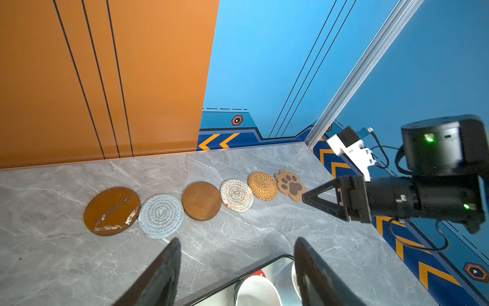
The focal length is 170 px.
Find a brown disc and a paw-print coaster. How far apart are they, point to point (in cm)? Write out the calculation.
Brown disc: at (112, 209), depth: about 40.0 cm
Paw-print coaster: at (289, 185), depth: about 62.3 cm
Offset in the image plane: about 47.8 cm
Depth offset = 62.3 - 40.0 = 22.3 cm
Total distance = sqrt(offset in the image plane^2 + depth offset^2) = sqrt(47.8^2 + 22.3^2) = 52.7 cm
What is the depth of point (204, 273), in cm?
37.9
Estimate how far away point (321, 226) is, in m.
0.552
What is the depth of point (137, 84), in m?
0.414
